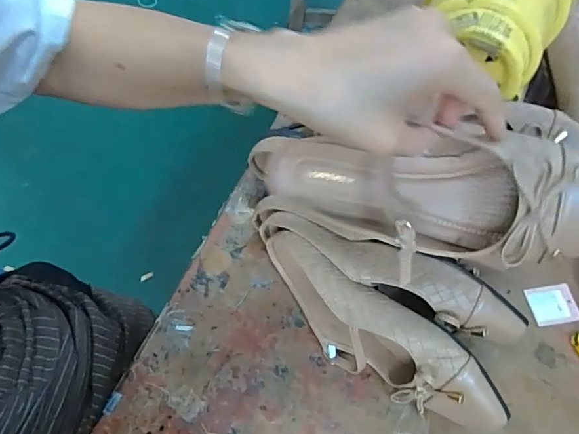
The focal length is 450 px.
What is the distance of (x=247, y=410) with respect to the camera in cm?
38.8

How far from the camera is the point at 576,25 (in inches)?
19.08

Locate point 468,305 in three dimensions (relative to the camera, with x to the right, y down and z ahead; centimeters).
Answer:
(14.9, 7.4, 36.5)

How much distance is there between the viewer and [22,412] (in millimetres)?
373

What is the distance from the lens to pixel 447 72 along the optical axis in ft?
0.765

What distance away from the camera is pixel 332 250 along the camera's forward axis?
0.386m

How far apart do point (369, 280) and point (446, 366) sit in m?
0.090

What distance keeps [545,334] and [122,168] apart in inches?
44.91

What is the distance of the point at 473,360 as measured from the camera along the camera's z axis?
343 millimetres

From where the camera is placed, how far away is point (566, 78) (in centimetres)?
48.9

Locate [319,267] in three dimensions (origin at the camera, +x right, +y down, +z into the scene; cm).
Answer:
(2.6, 4.5, 38.1)

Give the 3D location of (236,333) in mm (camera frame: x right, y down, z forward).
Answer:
(-51, 114, 423)

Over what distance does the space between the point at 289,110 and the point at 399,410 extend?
293 mm

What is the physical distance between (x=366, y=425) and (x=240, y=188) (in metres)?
0.271

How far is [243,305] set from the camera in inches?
17.15

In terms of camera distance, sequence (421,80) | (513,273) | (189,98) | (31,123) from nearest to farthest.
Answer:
(421,80), (189,98), (513,273), (31,123)

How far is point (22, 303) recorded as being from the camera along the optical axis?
42.6cm

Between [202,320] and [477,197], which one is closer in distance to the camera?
[477,197]

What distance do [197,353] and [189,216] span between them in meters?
0.901

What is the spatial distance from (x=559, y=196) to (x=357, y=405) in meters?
0.247

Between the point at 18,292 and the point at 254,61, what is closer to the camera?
the point at 254,61

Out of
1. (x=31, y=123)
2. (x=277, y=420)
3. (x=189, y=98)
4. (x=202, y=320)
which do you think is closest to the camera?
(x=189, y=98)

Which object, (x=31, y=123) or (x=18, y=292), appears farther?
(x=31, y=123)
